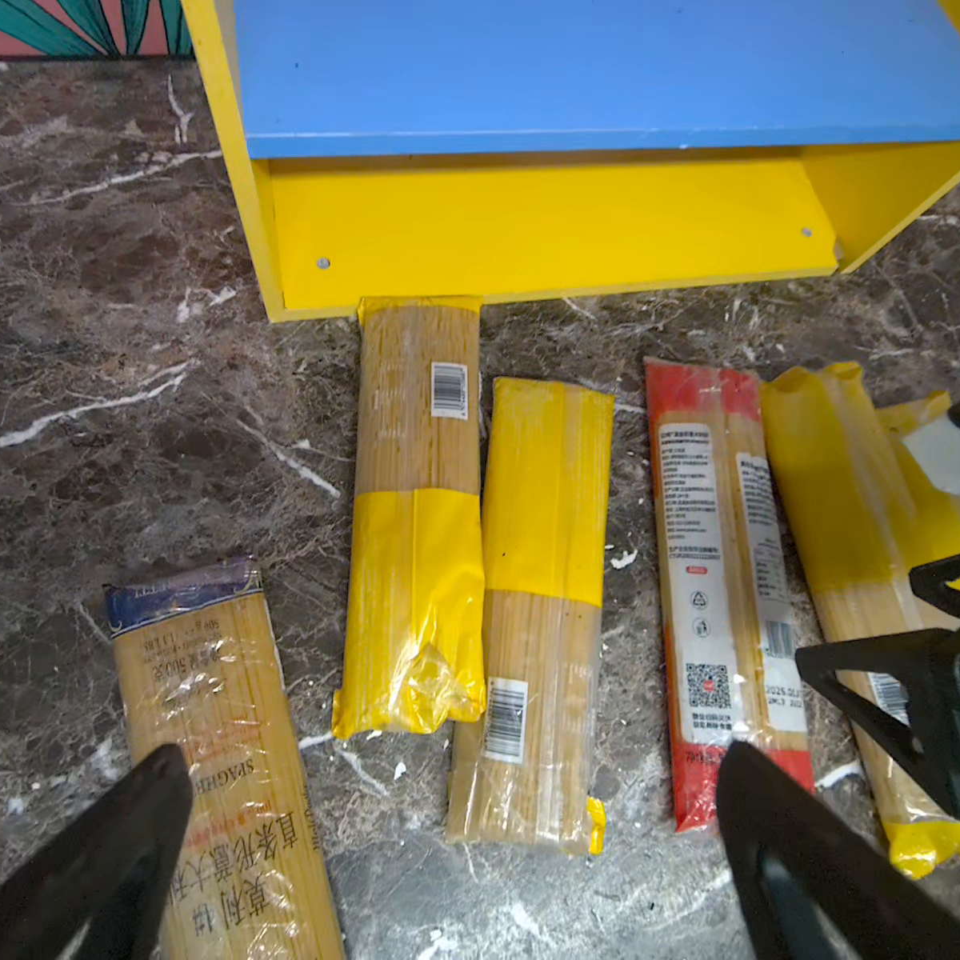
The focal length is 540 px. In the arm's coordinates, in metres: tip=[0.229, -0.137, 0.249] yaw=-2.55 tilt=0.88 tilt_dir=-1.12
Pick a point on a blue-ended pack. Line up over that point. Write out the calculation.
Blue-ended pack: pixel (229, 749)
Where the gripper would land: (386, 727)
Error right in the image ≈ -0.078 m
Error up in the image ≈ -0.009 m
Image right, in the arm's axes = (cos(yaw), sin(yaw)) = (cos(-2.55), sin(-2.55)) = (-0.830, -0.558)
Image up, in the arm's axes = (-sin(yaw), cos(yaw)) = (0.558, -0.830)
Move = error right × image right + error up × image up = -0.078 × (-0.830, -0.558) + (-0.009) × (0.558, -0.830) = (0.060, 0.051) m
New position = tip + move = (0.229, -0.137) + (0.060, 0.051) = (0.289, -0.086) m
Length of the move = √(0.060² + 0.051²) = 0.079 m
Lined up before the move (within 0.02 m)? 0.079 ≥ 0.02, so no
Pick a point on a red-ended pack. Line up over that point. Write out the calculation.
Red-ended pack: pixel (718, 582)
Where the gripper would land: (386, 727)
Error right in the image ≈ 0.205 m
Error up in the image ≈ 0.077 m
Image right, in the arm's axes = (cos(yaw), sin(yaw)) = (cos(-2.55), sin(-2.55)) = (-0.830, -0.558)
Image up, in the arm's axes = (-sin(yaw), cos(yaw)) = (0.558, -0.830)
Move = error right × image right + error up × image up = 0.205 × (-0.830, -0.558) + 0.077 × (0.558, -0.830) = (-0.127, -0.178) m
New position = tip + move = (0.229, -0.137) + (-0.127, -0.178) = (0.102, -0.315) m
Length of the move = √((-0.127)² + (-0.178)²) = 0.219 m
Lined up before the move (within 0.02 m)? 0.219 ≥ 0.02, so no
